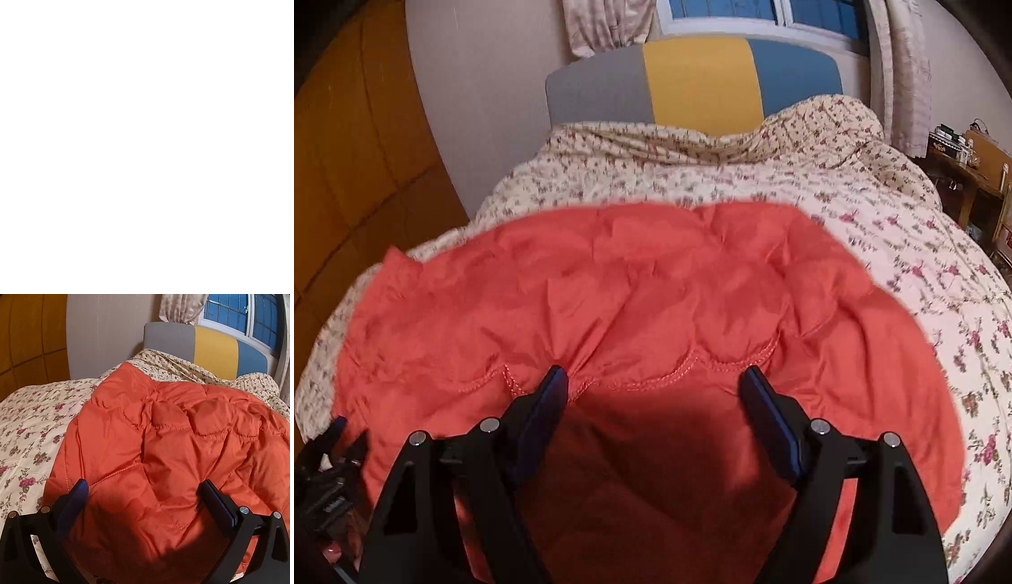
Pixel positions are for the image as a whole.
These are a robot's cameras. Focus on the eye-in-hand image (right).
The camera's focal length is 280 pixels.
### What is the distance between the camera and the point at (581,167)? (in centimetres) No need to be exact.
84

### Determine the distance from the point at (708,383) to the point at (533,319). (in centimetres) No need to be exact.
9

### Which is closer to the camera if you compare the point at (614,307) and the point at (708,383)?
point at (708,383)

### How far away does the point at (533,319) sit from the point where this was shot? (in centimetres) No need to be exact.
13

